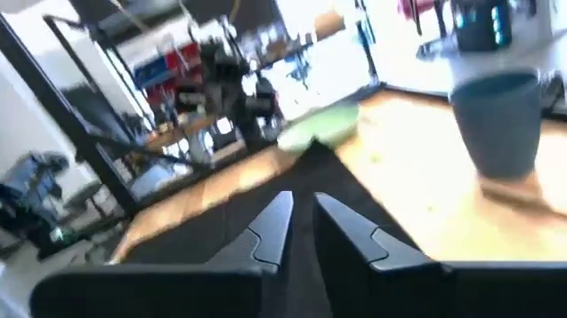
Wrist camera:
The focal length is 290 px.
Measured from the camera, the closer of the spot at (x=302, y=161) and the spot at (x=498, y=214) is the spot at (x=498, y=214).
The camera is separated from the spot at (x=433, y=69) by 3510 mm.
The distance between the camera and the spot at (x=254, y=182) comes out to 606 mm.
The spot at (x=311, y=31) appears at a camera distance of 3301 mm.
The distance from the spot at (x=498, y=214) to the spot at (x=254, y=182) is 424 mm.
